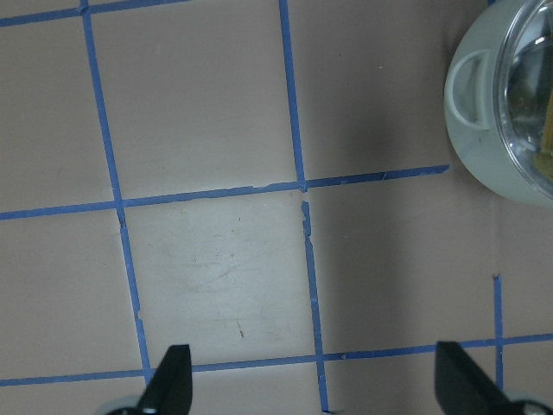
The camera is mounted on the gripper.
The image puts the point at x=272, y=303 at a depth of 53.3 cm.
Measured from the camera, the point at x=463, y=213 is 50.7 cm away.
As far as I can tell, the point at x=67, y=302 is 54.0 cm from the camera.
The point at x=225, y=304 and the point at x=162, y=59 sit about 32.2 cm from each other.
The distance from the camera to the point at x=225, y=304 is 53.4 cm.
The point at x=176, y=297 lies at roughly 53.5 cm from the camera.
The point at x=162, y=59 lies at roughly 48.7 cm from the camera.
